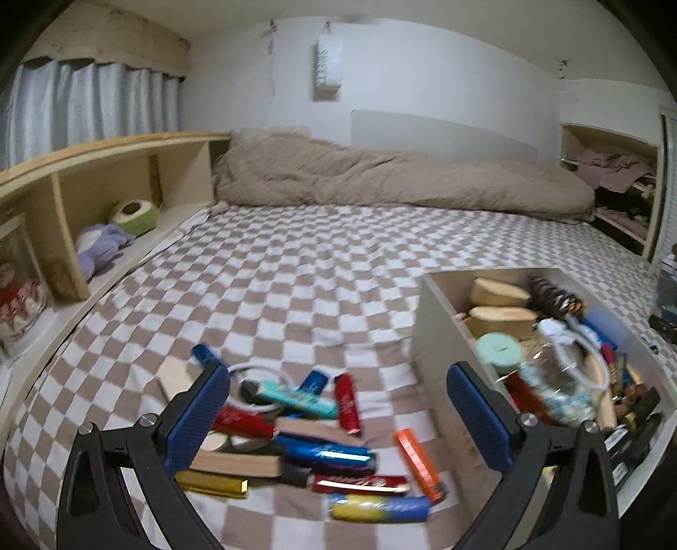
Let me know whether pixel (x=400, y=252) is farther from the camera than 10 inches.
yep
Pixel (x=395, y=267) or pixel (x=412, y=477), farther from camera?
pixel (x=395, y=267)
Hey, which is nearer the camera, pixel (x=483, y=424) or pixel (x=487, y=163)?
pixel (x=483, y=424)
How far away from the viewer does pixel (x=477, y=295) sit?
about 10.7 inches
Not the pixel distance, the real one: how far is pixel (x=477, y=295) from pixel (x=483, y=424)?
about 9.2 inches
